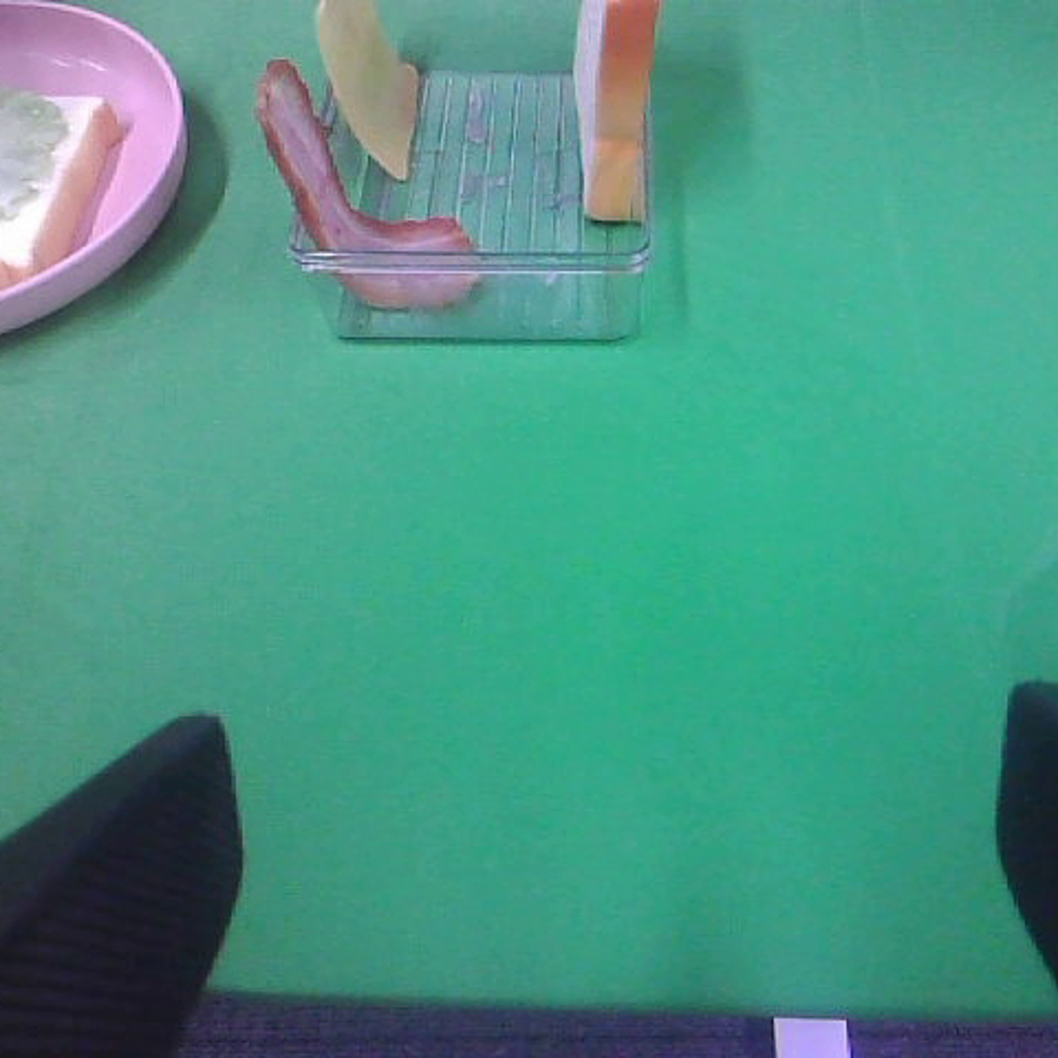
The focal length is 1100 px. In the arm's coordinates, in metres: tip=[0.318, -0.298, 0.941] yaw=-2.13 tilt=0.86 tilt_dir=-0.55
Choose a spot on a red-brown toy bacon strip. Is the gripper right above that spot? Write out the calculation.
Red-brown toy bacon strip: at (296, 137)
Where the gripper would land: (583, 968)
Gap right in the image: about -0.106 m
Gap up in the image: about 0.275 m
Image right, in the arm's axes = (cos(yaw), sin(yaw)) = (cos(-2.13), sin(-2.13)) = (-0.531, -0.848)
Image up, in the arm's axes = (-sin(yaw), cos(yaw)) = (0.848, -0.531)
Move = gap right * image right + gap up * image up = -0.106 * (-0.531, -0.848) + 0.275 * (0.848, -0.531) = (0.289, -0.056) m
New position = tip + move = (0.318, -0.298) + (0.289, -0.056) = (0.607, -0.354) m
Length of the move = sqrt(0.289^2 + (-0.056)^2) = 0.294 m
Lined up (within 0.02 m)? 0.294 >= 0.02, so no
